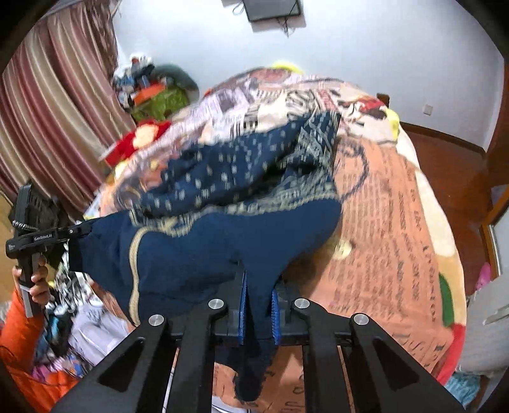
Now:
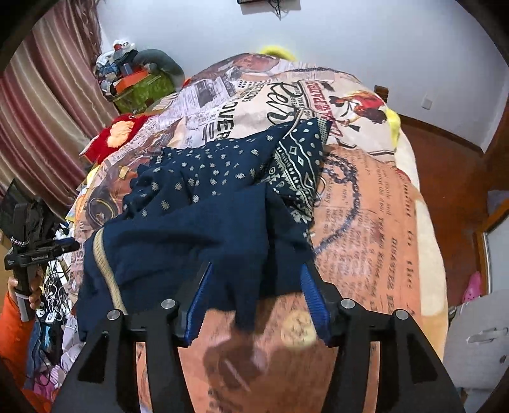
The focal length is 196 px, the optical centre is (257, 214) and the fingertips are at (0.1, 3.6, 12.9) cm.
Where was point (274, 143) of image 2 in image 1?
[297, 129]
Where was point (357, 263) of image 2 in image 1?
[373, 207]
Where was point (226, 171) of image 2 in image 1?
[258, 152]
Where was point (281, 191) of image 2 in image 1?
[306, 160]
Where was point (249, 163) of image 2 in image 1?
[279, 143]
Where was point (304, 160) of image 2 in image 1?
[322, 139]
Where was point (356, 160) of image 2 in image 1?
[363, 143]
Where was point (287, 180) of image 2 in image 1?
[311, 152]
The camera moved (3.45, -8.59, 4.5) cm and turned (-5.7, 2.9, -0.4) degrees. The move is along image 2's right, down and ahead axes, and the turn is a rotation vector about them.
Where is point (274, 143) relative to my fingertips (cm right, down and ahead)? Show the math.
In image 1: (297, 129)
Lens distortion: too large to triangulate
Depth ≈ 27.5 cm
Right of the camera ≈ 2.6 cm
Down from the camera ≈ -10.5 cm
From the fingertips = (right, down, depth) - fingertips = (2.6, -10.5, 27.5) - (0.1, 3.6, 12.9) = (2.5, -14.1, 14.6) cm
Between the fingers? no
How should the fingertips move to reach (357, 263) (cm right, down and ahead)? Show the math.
In image 1: (373, 207)
Lens distortion: too large to triangulate
Depth ≈ 19.3 cm
Right of the camera ≈ 11.2 cm
Down from the camera ≈ 5.5 cm
From the fingertips = (right, down, depth) - fingertips = (11.2, 5.5, 19.3) - (0.1, 3.6, 12.9) = (11.1, 1.9, 6.4) cm
Between the fingers? no
